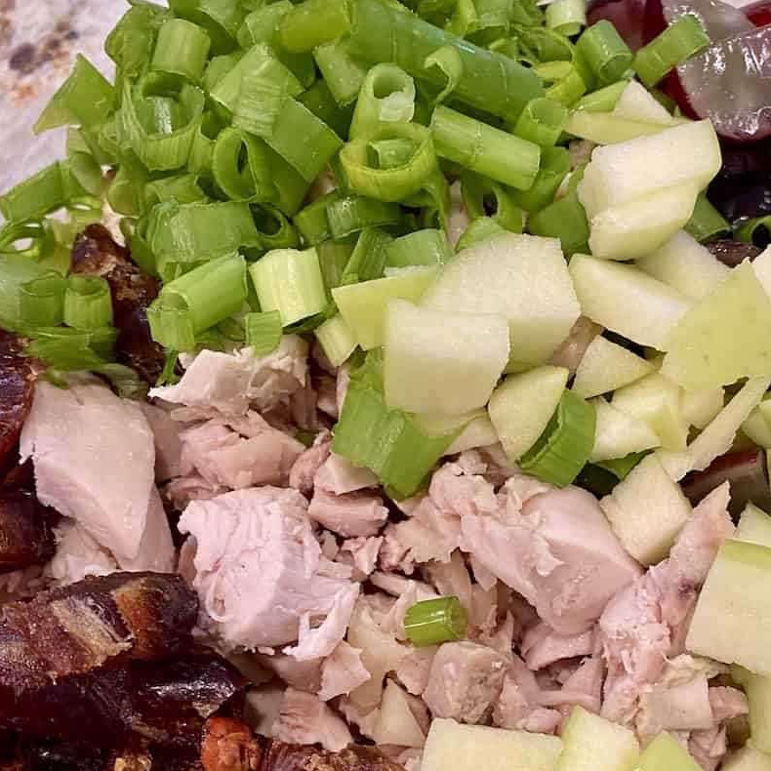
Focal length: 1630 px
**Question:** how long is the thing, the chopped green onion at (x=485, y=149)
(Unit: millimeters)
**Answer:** My estimate is 14 mm.

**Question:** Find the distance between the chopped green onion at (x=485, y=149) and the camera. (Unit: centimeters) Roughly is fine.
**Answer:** Its depth is about 19 cm.

